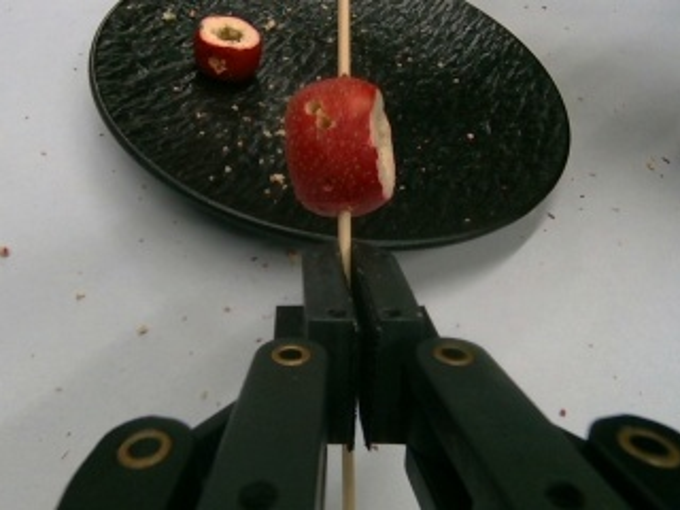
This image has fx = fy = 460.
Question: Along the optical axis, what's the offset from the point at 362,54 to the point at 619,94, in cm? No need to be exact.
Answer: 4 cm

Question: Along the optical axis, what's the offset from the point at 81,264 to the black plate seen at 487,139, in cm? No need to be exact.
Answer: 6 cm

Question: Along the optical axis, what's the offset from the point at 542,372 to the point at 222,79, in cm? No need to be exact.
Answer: 4 cm

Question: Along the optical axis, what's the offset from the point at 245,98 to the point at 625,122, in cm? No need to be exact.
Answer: 7 cm

